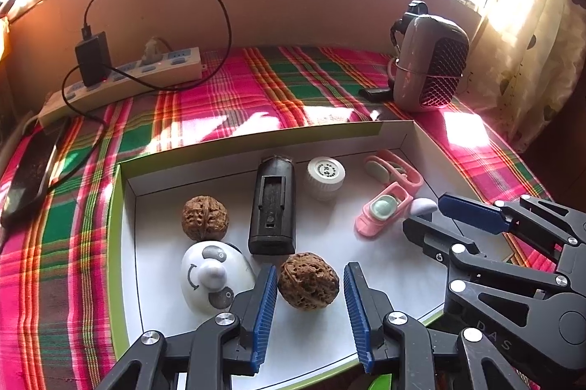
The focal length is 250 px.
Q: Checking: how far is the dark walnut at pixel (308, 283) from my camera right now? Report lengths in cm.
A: 11.6 centimeters.
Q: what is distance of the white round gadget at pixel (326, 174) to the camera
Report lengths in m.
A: 0.171 meters.
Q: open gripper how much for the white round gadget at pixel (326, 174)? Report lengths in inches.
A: 1.0 inches.
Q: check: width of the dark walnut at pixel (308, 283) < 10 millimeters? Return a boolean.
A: False
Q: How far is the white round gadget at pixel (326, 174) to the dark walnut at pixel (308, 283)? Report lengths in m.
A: 0.081 meters.
